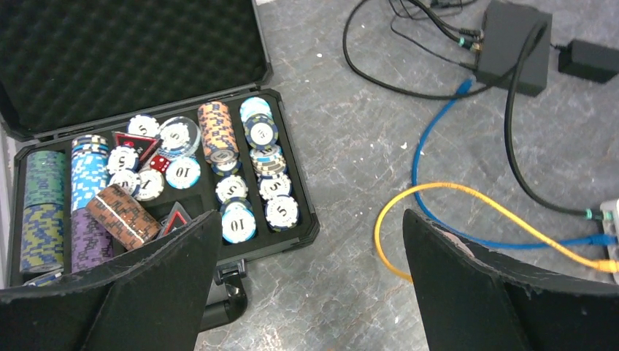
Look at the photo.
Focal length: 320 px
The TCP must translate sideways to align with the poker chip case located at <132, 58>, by 23 centimetres left.
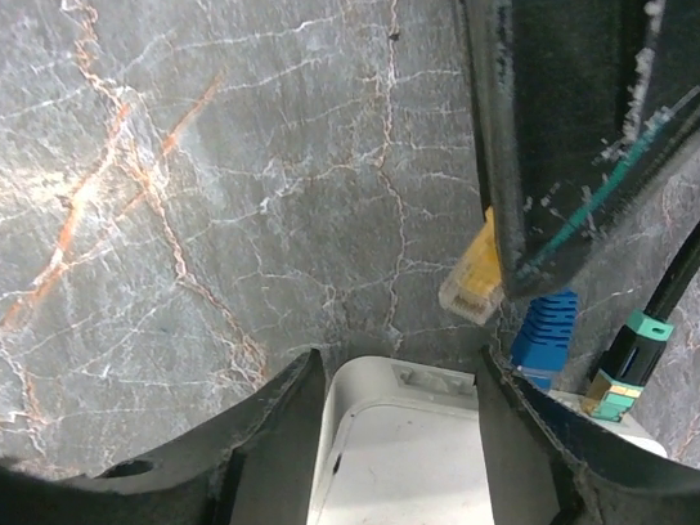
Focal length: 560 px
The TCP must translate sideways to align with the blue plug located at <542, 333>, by 4 centimetres right.
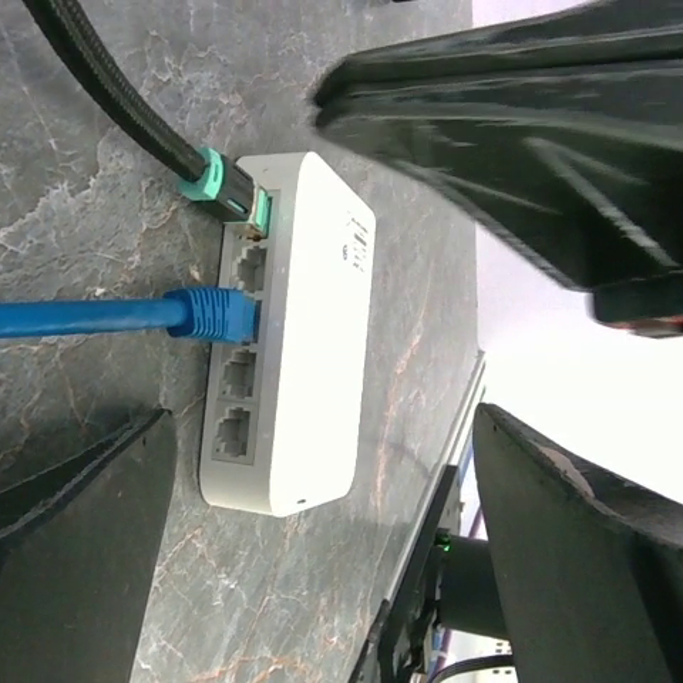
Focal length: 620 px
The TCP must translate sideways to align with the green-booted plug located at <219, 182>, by 2 centimetres left.
